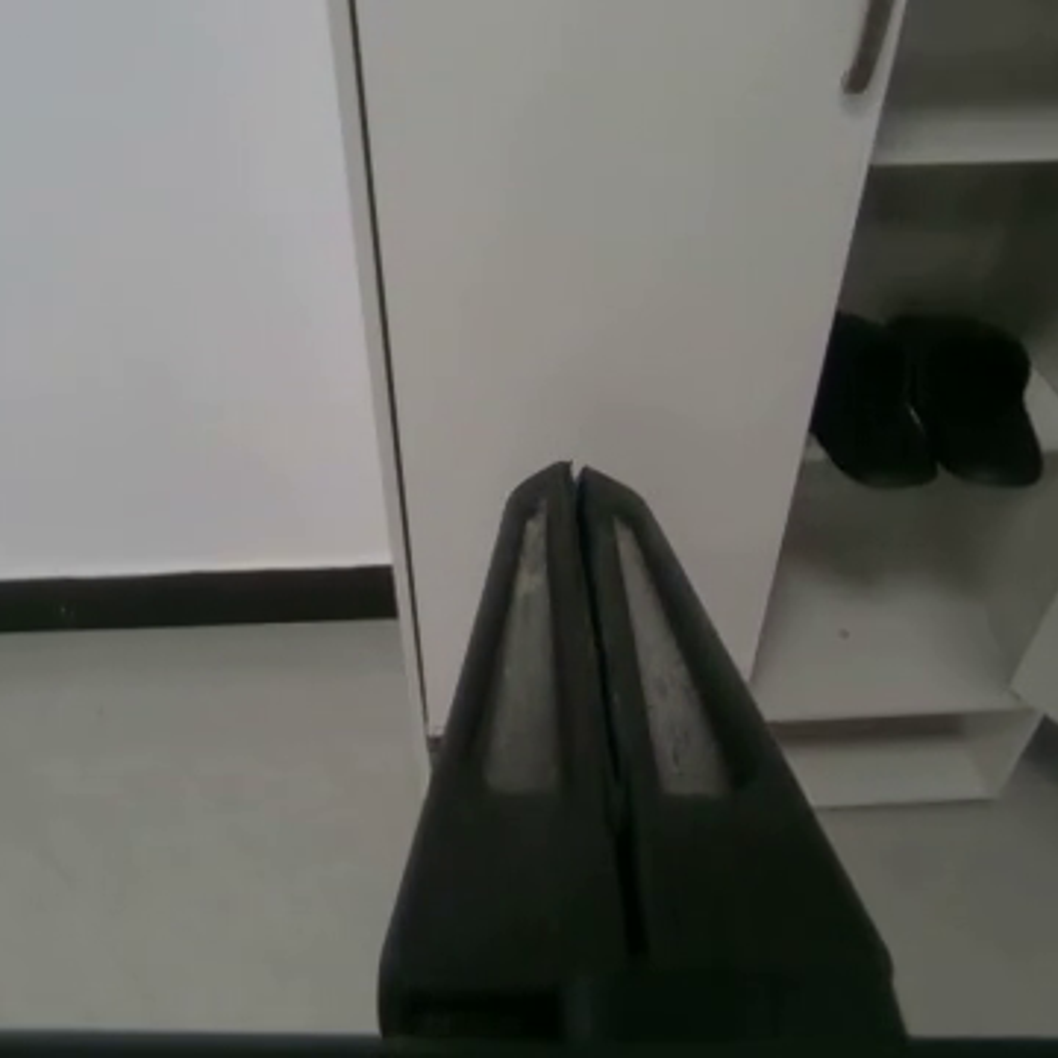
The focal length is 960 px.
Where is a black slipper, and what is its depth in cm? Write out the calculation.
Position in the image: (974, 368)
Edge pixels: (916, 408), (1021, 394)
Size in the image = sqrt((1021 - 916)**2 + (408 - 394)**2) = 106 px
Real size ~ 8.8 cm
Distance from the camera = focal length * real size / size in the image = 960 * 8.8 / 106 = 79.7 cm
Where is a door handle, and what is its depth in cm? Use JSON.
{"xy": [862, 72], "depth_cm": 49.9}
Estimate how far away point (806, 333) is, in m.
0.608
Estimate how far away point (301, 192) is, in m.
0.854
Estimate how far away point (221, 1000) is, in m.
0.861
